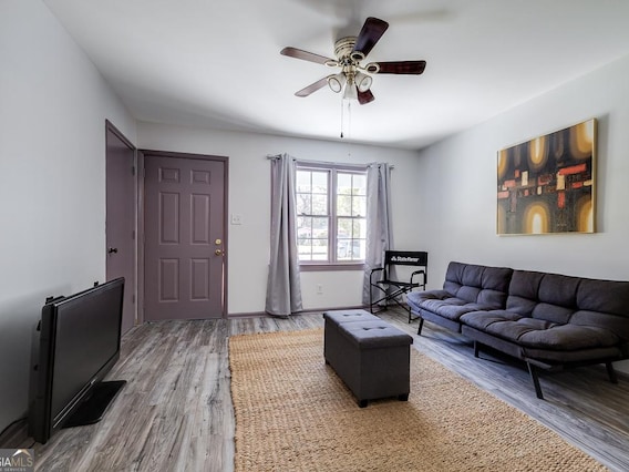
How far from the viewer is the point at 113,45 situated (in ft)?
7.60

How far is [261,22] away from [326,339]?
245 cm

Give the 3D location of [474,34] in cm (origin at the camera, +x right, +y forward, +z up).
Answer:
(114, 211, 142)

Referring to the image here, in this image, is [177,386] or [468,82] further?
[468,82]

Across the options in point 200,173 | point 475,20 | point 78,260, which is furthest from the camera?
point 200,173

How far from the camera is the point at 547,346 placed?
6.69 feet

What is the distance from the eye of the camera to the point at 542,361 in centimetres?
207

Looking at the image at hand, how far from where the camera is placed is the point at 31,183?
69.3 inches

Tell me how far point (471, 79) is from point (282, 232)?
2751 mm

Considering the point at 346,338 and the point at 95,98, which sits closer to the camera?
the point at 346,338

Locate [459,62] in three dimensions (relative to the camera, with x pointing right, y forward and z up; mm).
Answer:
(1187, 2443, 1421)

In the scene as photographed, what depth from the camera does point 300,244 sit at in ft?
14.8

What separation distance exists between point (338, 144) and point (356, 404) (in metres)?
3.65

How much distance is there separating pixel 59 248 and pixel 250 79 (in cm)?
204

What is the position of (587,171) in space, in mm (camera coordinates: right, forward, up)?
(2388, 2586, 566)

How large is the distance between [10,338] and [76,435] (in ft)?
2.10

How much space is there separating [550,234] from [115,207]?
4.45 meters

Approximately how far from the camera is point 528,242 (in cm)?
313

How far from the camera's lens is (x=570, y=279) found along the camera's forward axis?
101 inches

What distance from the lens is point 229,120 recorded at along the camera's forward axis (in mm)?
3751

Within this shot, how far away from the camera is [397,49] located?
7.54 feet

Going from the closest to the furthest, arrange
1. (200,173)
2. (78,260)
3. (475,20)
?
(475,20) < (78,260) < (200,173)
